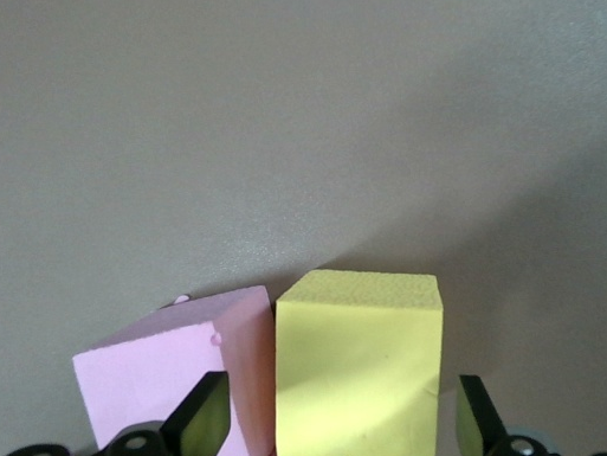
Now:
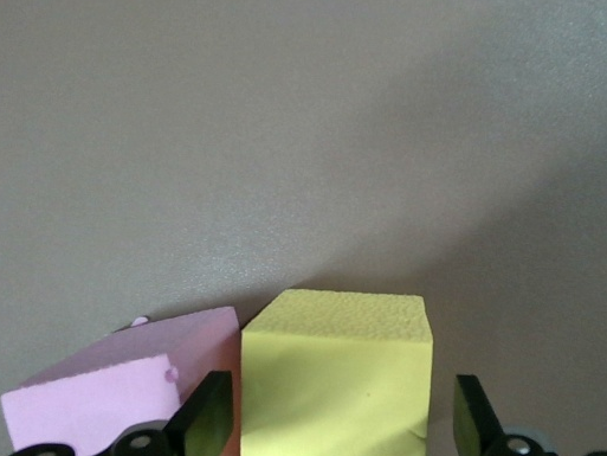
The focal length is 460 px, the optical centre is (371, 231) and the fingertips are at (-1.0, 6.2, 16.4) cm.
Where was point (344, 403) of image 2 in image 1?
[365, 365]
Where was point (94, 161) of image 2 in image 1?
[139, 156]
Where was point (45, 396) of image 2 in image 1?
[109, 357]
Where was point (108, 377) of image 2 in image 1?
[162, 341]
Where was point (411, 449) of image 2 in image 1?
[424, 404]
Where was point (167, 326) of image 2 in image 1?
[207, 302]
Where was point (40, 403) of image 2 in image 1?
[105, 362]
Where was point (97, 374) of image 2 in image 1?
[153, 339]
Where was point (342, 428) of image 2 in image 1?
[364, 386]
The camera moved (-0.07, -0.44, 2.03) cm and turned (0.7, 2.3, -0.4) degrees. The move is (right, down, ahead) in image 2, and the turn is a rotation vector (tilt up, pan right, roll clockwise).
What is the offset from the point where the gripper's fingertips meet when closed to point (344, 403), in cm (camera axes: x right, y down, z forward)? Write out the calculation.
Match in image 1: (365, 365)
Lens distortion: small
Corrected for the turn = (365, 365) rotated by (-0.7, -2.3, 0.4) degrees = (345, 371)
Disparity in y = 371 - 403 = -32 px
Pixels from centre = 371 - 231 = 140 px
Depth = (focal length · move down - pixels from centre · move ahead) / disparity = (460 · (-0.44) - 140 · 2.03) / (-32) = (-202.4 - 284.2) / (-32) = -486.6 / (-32) = 15.2 cm
Right of the camera = (x - centre x) · depth / focal length = (344 - 371) · 15.2 / 460 = -0.9 cm
Down from the camera = (y - centre y) · depth / focal length = (403 - 231) · 15.2 / 460 = 5.7 cm
From the fingertips = (right, down, depth) - fingertips = (-0.9, 5.7, 15.2) - (-1.0, 6.2, 16.4) = (0.1, -0.5, -1.2) cm
If I closed now, would that point be between the fingertips? yes
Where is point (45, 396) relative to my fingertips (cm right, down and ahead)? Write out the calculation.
Match in image 1: (109, 357)
Lens distortion: small
Corrected for the turn = (109, 357) rotated by (-0.7, -2.3, 0.4) degrees = (82, 364)
Disparity in x = 82 - 45 = 37 px
Pixels from centre = 82 - 371 = -289 px
Depth = (focal length · move right - pixels from centre · move ahead) / disparity = (460 · (-0.07) - (-289) · 2.03) / 37 = (-32.2 - (-586.67)) / 37 = 554.47 / 37 = 15.0 cm
Right of the camera ≈ -10.8 cm
Down from the camera ≈ 5.4 cm
From the fingertips = (right, down, depth) - fingertips = (-10.8, 5.4, 15.0) - (-1.0, 6.2, 16.4) = (-9.8, -0.8, -1.4) cm
If I closed now, would that point be between the fingertips? no
